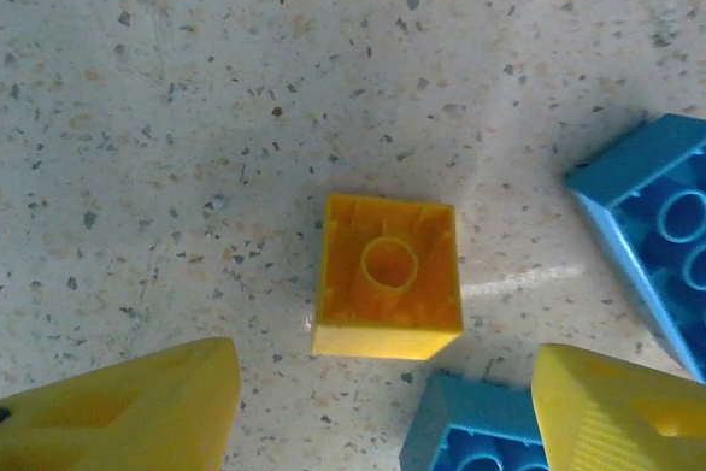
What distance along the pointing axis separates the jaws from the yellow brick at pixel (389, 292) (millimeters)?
16 mm
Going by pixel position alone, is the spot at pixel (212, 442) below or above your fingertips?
below
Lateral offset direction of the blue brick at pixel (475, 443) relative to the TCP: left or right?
right
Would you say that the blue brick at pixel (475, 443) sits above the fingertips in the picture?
no
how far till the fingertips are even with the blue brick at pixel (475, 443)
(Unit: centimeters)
1.3 cm
